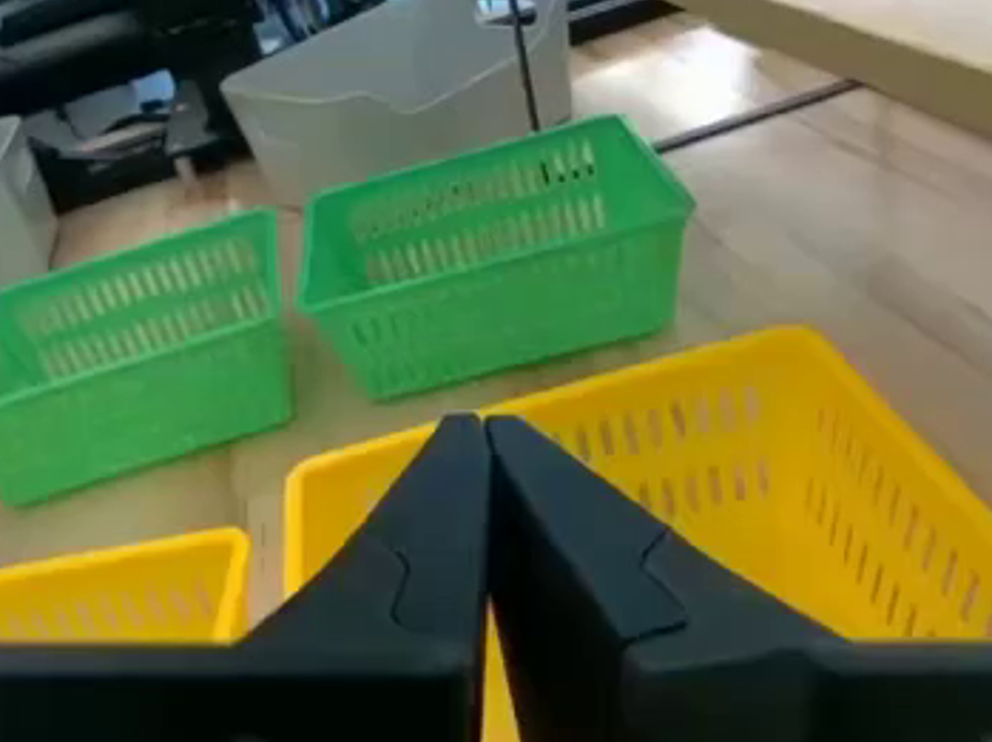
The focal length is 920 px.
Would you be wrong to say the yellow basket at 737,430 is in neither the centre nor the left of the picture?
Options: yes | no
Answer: no
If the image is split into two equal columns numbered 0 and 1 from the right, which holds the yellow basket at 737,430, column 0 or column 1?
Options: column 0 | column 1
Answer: column 0
